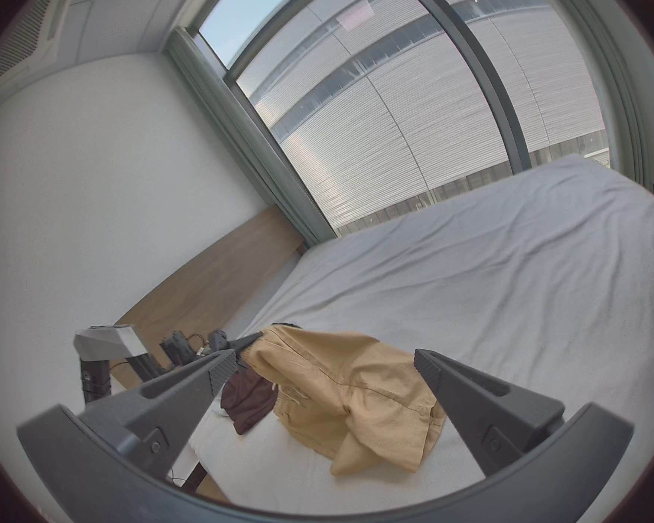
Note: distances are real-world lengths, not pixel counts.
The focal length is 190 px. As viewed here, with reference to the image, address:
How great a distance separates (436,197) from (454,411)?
1.348m

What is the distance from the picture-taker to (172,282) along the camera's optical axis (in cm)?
82.0

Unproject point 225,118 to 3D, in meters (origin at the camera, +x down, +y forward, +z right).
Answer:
(-1.072, 1.116, -0.758)

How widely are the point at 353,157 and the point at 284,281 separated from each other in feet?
3.154

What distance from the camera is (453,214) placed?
79.0 centimetres

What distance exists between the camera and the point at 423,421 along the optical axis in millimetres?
247

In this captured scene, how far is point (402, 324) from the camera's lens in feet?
1.611

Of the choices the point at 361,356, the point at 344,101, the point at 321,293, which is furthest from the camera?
the point at 344,101

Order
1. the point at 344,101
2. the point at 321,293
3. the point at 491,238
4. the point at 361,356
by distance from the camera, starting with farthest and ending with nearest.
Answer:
the point at 344,101
the point at 321,293
the point at 491,238
the point at 361,356

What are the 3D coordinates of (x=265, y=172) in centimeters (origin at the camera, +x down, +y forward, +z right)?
(-66.4, 130.6, -45.9)

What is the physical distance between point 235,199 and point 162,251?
644 mm

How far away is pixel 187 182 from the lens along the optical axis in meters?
1.027

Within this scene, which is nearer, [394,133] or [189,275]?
[189,275]

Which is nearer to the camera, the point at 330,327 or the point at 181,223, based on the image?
the point at 330,327

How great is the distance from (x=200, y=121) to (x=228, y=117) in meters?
0.308

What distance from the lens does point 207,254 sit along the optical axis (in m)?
0.996

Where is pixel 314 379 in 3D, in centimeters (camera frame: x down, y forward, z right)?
(23.2, 34.5, -2.4)

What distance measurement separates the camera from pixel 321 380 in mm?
352

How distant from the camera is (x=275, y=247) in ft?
4.517

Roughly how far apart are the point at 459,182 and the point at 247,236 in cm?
143.5

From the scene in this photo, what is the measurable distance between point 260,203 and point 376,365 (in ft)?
4.720

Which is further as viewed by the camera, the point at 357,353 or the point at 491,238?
the point at 491,238

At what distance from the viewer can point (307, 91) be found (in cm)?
102.1
